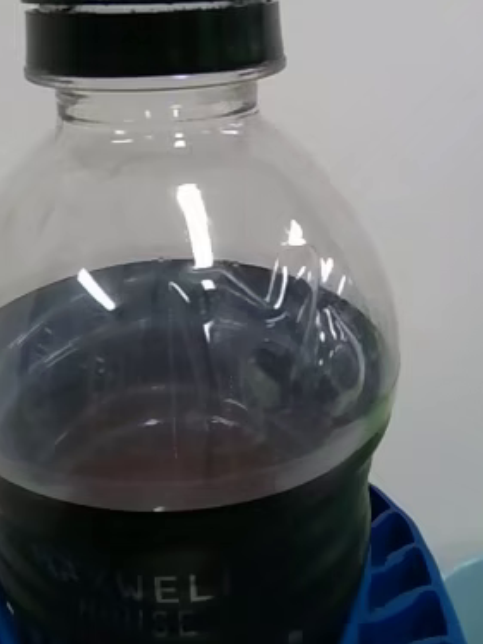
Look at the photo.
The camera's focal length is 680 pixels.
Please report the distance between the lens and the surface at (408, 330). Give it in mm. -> approximately 289 mm
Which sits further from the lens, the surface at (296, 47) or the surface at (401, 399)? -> the surface at (401, 399)
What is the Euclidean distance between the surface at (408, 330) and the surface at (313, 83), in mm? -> approximately 110 mm
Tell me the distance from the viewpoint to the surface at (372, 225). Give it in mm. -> approximately 269 mm
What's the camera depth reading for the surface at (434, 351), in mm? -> approximately 298 mm
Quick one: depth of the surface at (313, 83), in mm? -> approximately 245 mm
